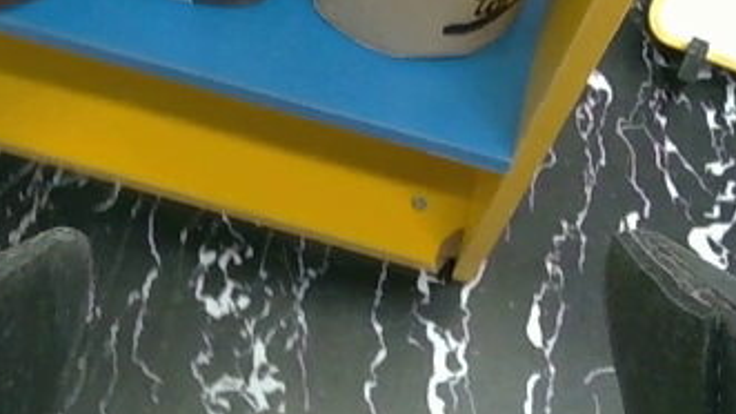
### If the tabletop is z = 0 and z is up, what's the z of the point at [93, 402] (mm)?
~0 millimetres

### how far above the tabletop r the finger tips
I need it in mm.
~342 millimetres

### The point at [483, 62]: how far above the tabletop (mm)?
~143 millimetres

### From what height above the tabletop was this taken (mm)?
~479 millimetres

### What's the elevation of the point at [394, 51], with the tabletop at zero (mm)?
~148 millimetres

